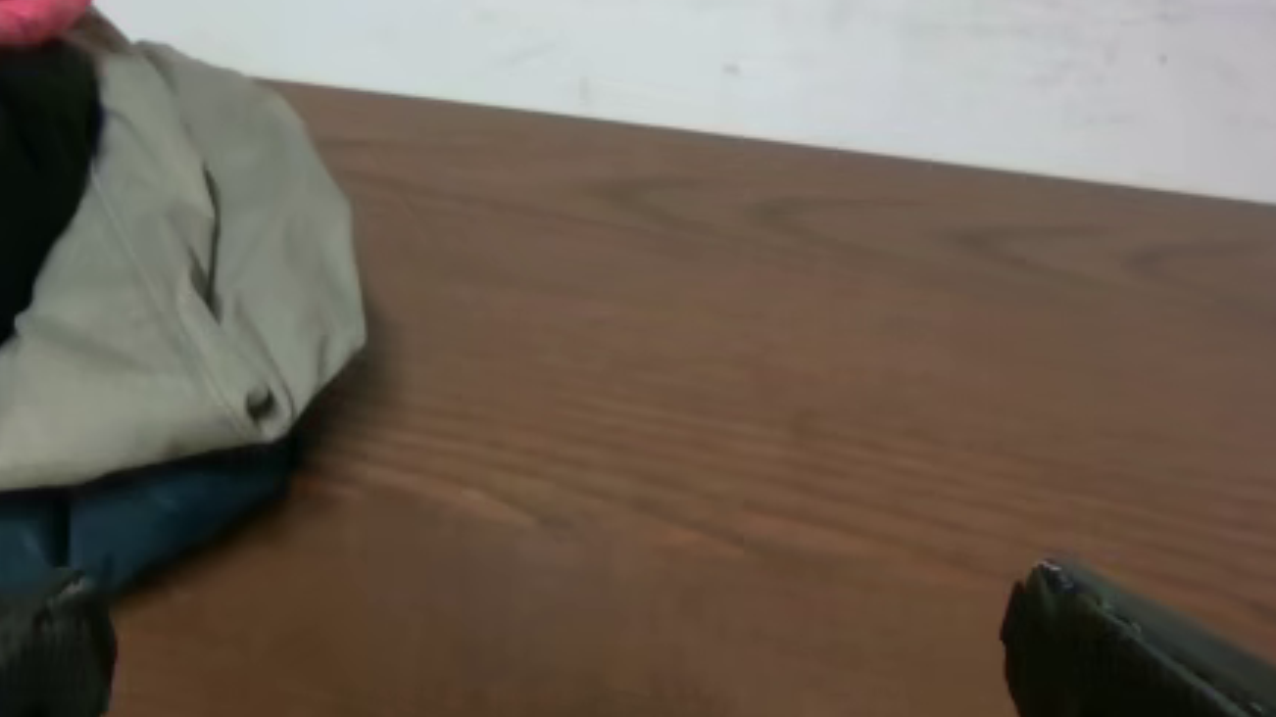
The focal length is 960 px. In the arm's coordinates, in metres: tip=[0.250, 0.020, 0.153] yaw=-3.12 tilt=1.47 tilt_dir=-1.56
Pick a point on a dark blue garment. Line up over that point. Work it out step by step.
Dark blue garment: pixel (116, 527)
Going straight down, the gripper lands: below the image
Offset right in the image ≈ -0.107 m
Offset up in the image ≈ 0.117 m
Image right, in the arm's axes = (cos(yaw), sin(yaw)) = (cos(-3.12), sin(-3.12)) = (-1.000, -0.022)
Image up, in the arm's axes = (-sin(yaw), cos(yaw)) = (0.022, -1.000)
Move = offset right * image right + offset up * image up = -0.107 * (-1.000, -0.022) + 0.117 * (0.022, -1.000) = (0.110, -0.115) m
Goal = tip + move = (0.250, 0.020) + (0.110, -0.115) = (0.360, -0.095) m
Length of the move = sqrt(0.110^2 + (-0.115)^2) = 0.159 m
Lined up already (within 0.02 m)? 0.159 >= 0.02, so no
